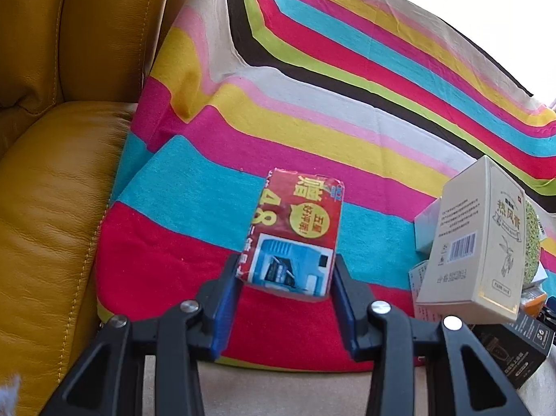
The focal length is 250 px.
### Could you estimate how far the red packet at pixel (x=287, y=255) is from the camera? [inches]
That's 3.8 in.

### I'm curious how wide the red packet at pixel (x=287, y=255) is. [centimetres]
It measures about 3.6 cm.

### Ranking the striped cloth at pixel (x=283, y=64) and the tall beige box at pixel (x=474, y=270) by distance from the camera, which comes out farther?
The striped cloth is the farther one.

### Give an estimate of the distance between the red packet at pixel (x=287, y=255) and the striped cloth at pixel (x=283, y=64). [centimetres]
Around 28.9 cm, point to point.

